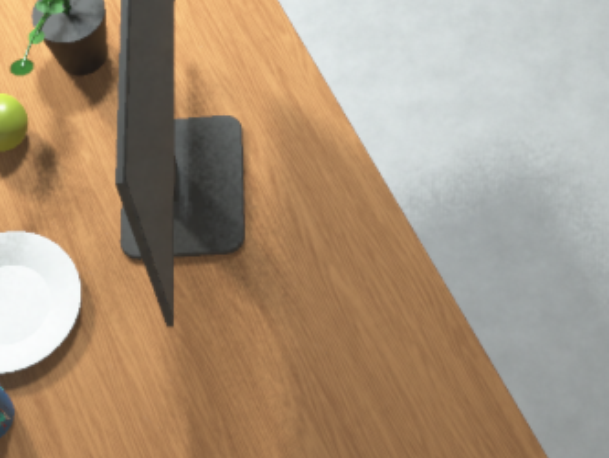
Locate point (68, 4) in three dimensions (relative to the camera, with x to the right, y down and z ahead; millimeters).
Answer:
(-333, -316, 1461)

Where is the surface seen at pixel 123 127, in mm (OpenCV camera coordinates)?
(-168, -95, 959)

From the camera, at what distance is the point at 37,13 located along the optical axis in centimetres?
147.2

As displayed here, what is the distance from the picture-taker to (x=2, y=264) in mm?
1382

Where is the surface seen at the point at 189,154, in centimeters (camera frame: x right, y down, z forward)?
(-16.1, -10.4, 145.2)

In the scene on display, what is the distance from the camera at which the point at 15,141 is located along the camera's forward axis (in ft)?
4.742

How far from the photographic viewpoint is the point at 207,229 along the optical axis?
1.393 m

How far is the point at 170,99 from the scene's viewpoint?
1.326 m

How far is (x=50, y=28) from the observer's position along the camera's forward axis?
145.8 cm

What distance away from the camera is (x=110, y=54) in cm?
155.5

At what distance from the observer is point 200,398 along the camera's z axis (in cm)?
128.7

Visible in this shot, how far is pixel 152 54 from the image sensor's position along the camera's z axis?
1180mm
